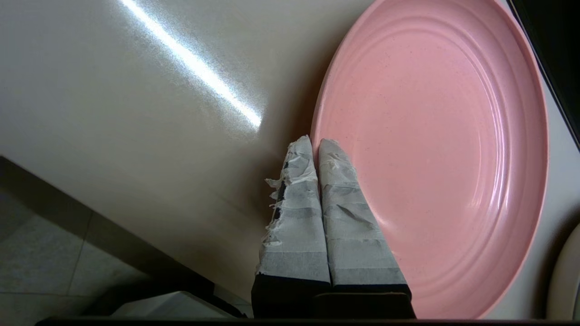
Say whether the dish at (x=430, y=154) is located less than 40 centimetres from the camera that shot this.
Yes.
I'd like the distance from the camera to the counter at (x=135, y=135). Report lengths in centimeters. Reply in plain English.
Roughly 11.8 centimetres.
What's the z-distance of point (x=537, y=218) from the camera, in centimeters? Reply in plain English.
It's 20.7 centimetres away.
